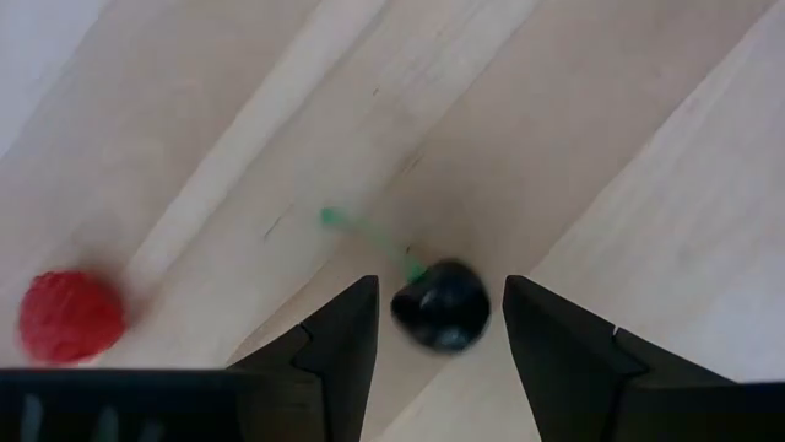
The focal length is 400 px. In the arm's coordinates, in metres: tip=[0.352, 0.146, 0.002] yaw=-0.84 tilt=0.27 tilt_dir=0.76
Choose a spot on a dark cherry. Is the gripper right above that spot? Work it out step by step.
Dark cherry: pixel (443, 306)
Spot straight below the gripper: (432, 294)
Gap right in the image ≈ 0.001 m
Gap up in the image ≈ 0.000 m
Image right, in the arm's axes = (cos(yaw), sin(yaw)) = (cos(-0.84), sin(-0.84)) = (0.667, -0.745)
Image up, in the arm's axes = (-sin(yaw), cos(yaw)) = (0.745, 0.667)
Move = gap right × image right + gap up × image up = 0.001 × (0.667, -0.745) + 0.000 × (0.745, 0.667) = (0.001, -0.001) m
Target = tip + move = (0.352, 0.146) + (0.001, -0.001) = (0.353, 0.145) m
Length of the move = √(0.001² + (-0.001)²) = 0.001 m
Lined up (within 0.02 m)? 0.001 < 0.02, so yes
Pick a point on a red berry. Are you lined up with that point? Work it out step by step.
Red berry: pixel (71, 316)
Spot straight below the gripper: (432, 294)
Gap right in the image ≈ -0.095 m
Gap up in the image ≈ -0.004 m
Image right, in the arm's axes = (cos(yaw), sin(yaw)) = (cos(-0.84), sin(-0.84)) = (0.667, -0.745)
Image up, in the arm's axes = (-sin(yaw), cos(yaw)) = (0.745, 0.667)
Move = gap right × image right + gap up × image up = -0.095 × (0.667, -0.745) + (-0.004) × (0.745, 0.667) = (-0.066, 0.068) m
Target = tip + move = (0.352, 0.146) + (-0.066, 0.068) = (0.286, 0.214) m
Length of the move = √((-0.066)² + 0.068²) = 0.095 m
Lined up (within 0.02 m)? 0.095 ≥ 0.02, so no
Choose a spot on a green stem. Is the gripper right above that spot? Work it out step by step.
Green stem: pixel (366, 233)
Spot straight below the gripper: (432, 294)
Gap right in the image ≈ -0.019 m
Gap up in the image ≈ 0.017 m
Image right, in the arm's axes = (cos(yaw), sin(yaw)) = (cos(-0.84), sin(-0.84)) = (0.667, -0.745)
Image up, in the arm's axes = (-sin(yaw), cos(yaw)) = (0.745, 0.667)
Move = gap right × image right + gap up × image up = -0.019 × (0.667, -0.745) + 0.017 × (0.745, 0.667) = (0.000, 0.025) m
Target = tip + move = (0.352, 0.146) + (0.000, 0.025) = (0.352, 0.171) m
Length of the move = √(0.000² + 0.025²) = 0.025 m
Lined up (within 0.02 m)? 0.025 ≥ 0.02, so no
